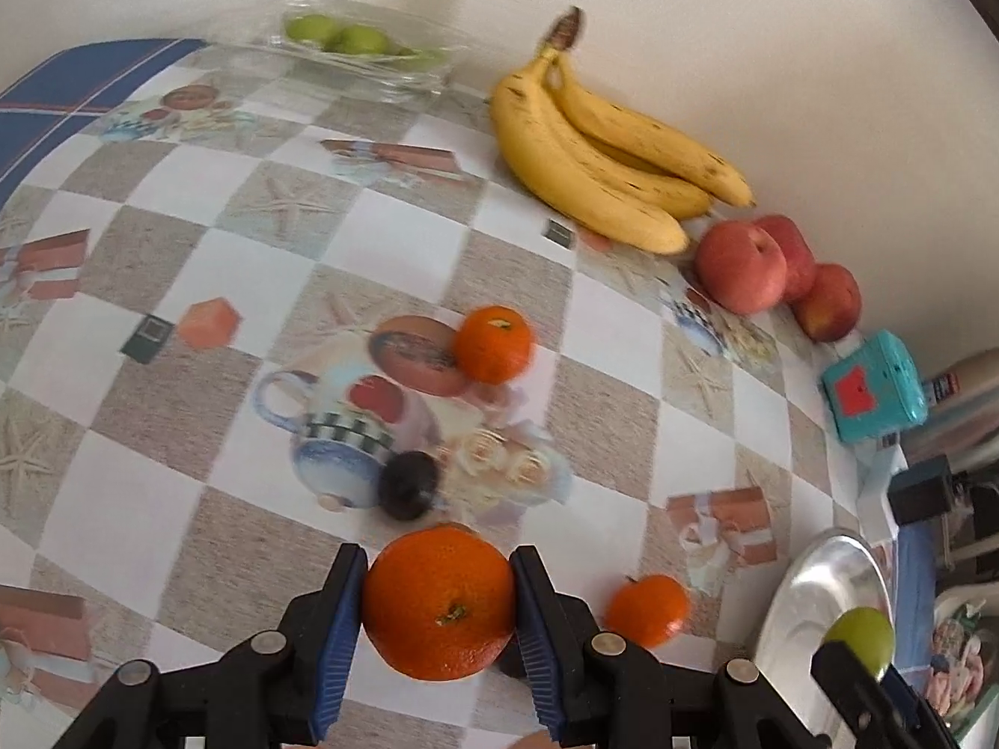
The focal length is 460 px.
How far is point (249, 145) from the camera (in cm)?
23.2
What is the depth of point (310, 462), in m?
0.183
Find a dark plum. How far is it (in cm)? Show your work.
Pixel: (411, 484)
Opposite edges: (400, 522), (415, 451)
Span in pixels = √((415 − 400)² + (522 − 451)²) = 73 px
True span ≈ 2.8 cm
Distance from the camera = focal length × true span / span in pixels = 460 × 2.8 / 73 = 17.6 cm
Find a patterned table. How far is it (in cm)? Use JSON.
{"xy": [49, 432], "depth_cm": 15.6}
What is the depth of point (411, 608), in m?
0.093
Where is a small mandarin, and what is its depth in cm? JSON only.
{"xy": [646, 610], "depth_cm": 16.3}
